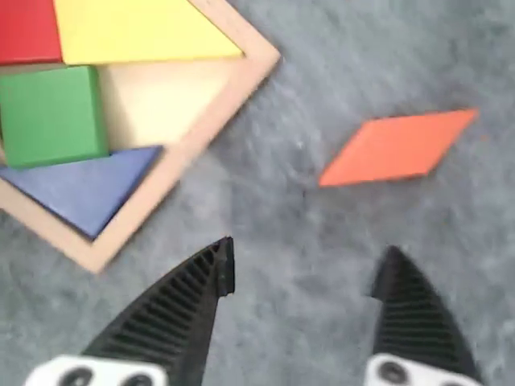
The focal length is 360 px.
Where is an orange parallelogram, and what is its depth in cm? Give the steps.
Pixel: (399, 145)
Opposite edges: (394, 116), (401, 178)
Span in the image = √((401 − 394)² + (178 − 116)²) = 62 px
Actual span ≈ 2.7 cm
Distance = focal length × actual span ÷ span in the image = 360 × 2.7 ÷ 62 = 15.7 cm
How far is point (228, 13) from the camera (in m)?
0.14
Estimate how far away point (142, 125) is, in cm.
15.3
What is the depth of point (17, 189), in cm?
14.8
